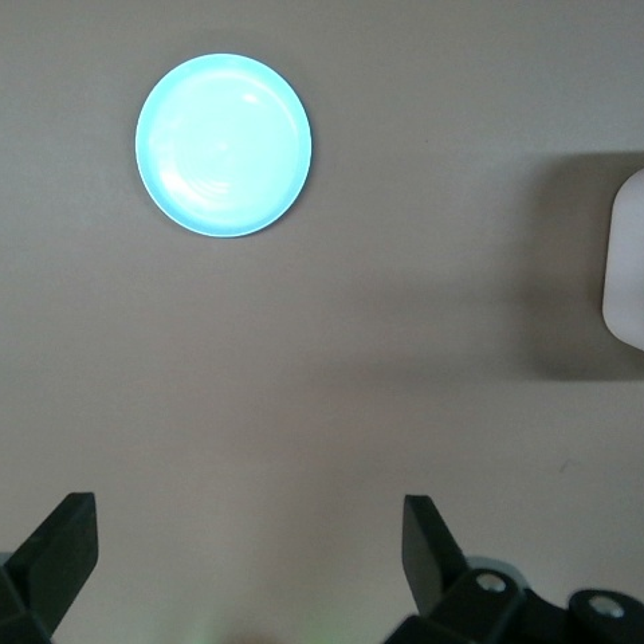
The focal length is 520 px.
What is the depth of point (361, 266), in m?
0.586
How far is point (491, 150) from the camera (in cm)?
56.3
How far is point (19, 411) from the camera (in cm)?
61.8
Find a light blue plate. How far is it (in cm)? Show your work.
Pixel: (222, 134)
Edge pixels: (159, 81), (287, 208)
Apparent size = √((287 - 159)² + (208 - 81)²) = 180 px
Physical size ≈ 18.4 cm
Depth = focal length · physical size / apparent size = 520 · 18.4 / 180 = 53.2 cm
